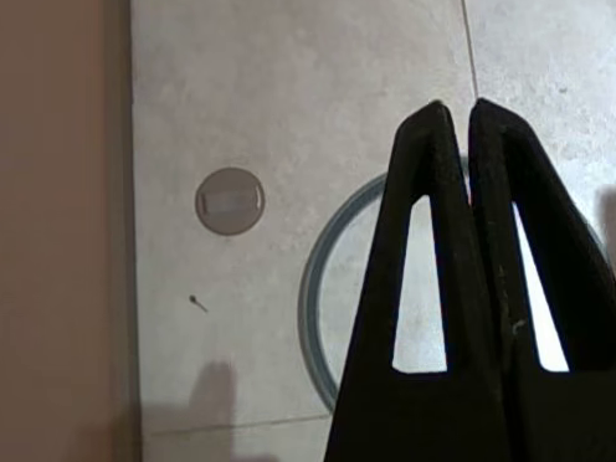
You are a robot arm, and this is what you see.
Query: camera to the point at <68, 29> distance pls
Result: 60 cm
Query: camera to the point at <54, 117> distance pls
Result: 56 cm
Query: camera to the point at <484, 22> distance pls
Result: 72 cm
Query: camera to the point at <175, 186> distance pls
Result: 71 cm
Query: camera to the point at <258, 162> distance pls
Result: 71 cm
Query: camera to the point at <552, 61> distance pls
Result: 71 cm
